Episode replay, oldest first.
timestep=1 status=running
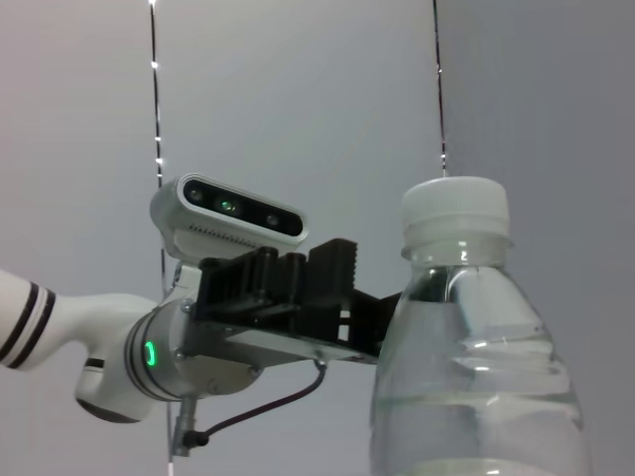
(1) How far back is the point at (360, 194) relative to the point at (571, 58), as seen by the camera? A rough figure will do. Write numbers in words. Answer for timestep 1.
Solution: twenty-one centimetres
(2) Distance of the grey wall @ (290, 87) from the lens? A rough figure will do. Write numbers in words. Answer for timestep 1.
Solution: eighty-seven centimetres
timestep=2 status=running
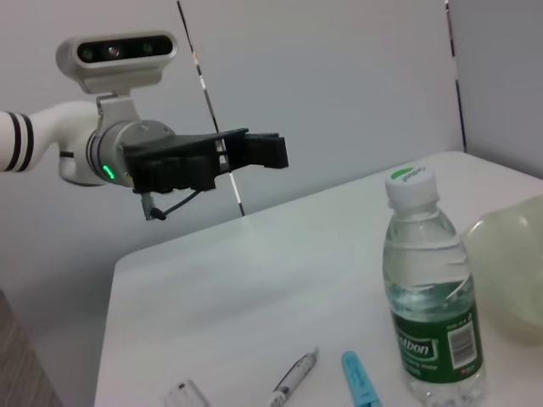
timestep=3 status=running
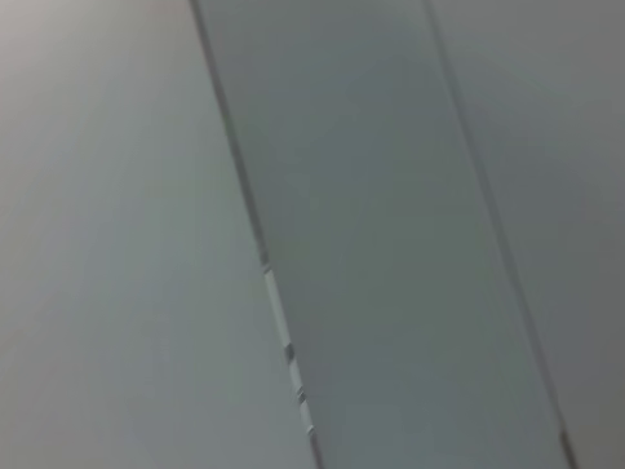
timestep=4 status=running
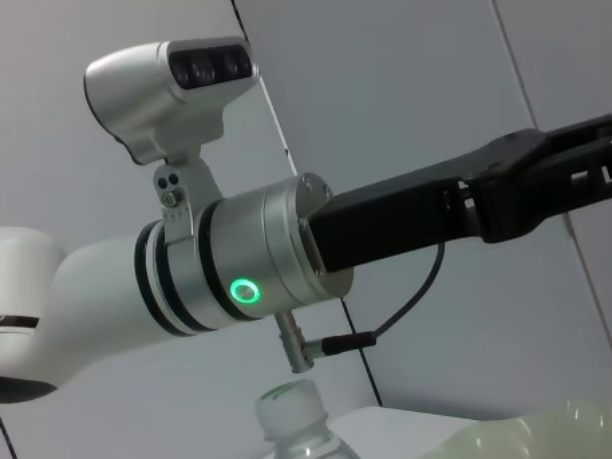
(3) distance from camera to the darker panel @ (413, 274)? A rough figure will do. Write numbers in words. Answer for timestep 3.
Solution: sixty-eight centimetres
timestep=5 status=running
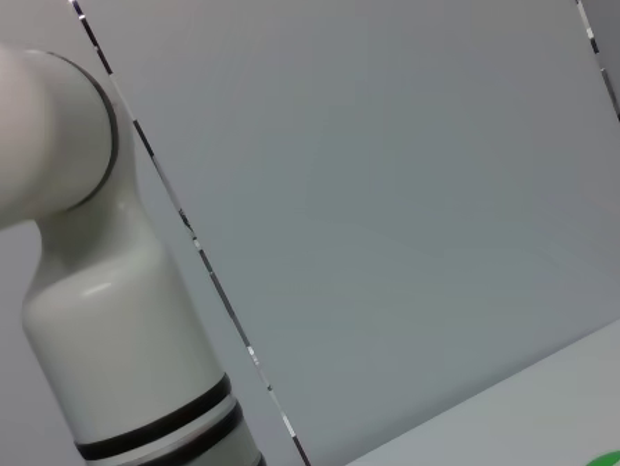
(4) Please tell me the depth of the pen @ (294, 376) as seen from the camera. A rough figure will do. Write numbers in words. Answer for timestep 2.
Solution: forty-five centimetres
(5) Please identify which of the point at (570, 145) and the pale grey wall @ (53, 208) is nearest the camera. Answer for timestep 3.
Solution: the point at (570, 145)
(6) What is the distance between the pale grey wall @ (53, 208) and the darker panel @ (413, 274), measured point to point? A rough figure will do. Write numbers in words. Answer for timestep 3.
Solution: forty-one centimetres
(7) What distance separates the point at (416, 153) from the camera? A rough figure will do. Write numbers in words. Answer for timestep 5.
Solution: seventy-six centimetres
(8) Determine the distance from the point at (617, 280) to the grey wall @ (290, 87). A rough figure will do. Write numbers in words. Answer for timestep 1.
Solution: forty-eight centimetres
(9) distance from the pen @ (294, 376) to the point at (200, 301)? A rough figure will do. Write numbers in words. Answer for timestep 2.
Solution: twenty centimetres
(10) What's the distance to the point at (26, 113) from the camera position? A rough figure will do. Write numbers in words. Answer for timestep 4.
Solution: eighty-six centimetres
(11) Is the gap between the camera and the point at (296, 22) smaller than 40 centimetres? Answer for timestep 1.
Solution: no
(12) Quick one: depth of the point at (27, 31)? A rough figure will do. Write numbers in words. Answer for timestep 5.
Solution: seventy-one centimetres
